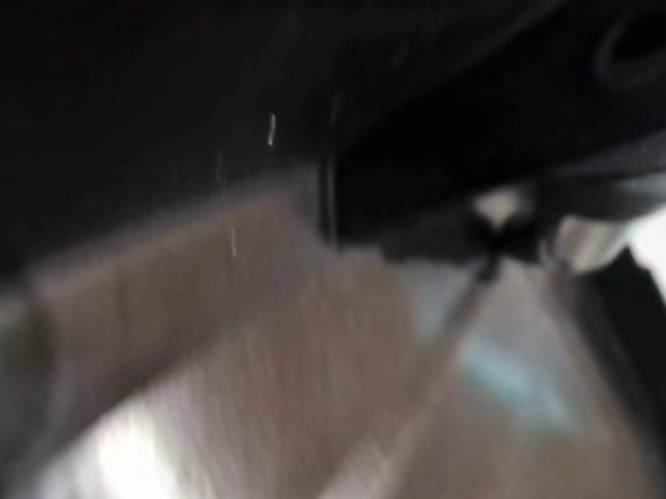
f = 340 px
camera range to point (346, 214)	70 mm
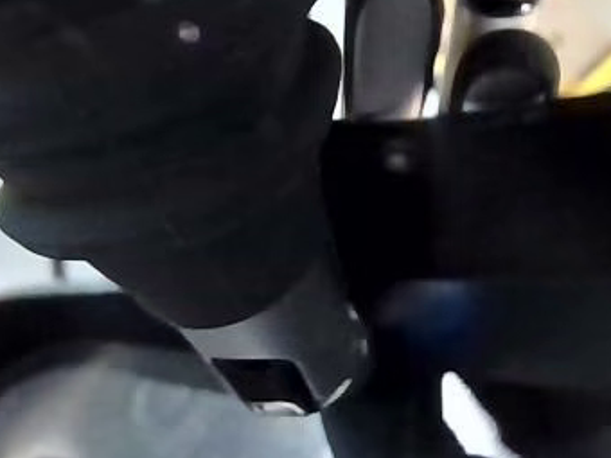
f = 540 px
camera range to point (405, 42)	128 mm
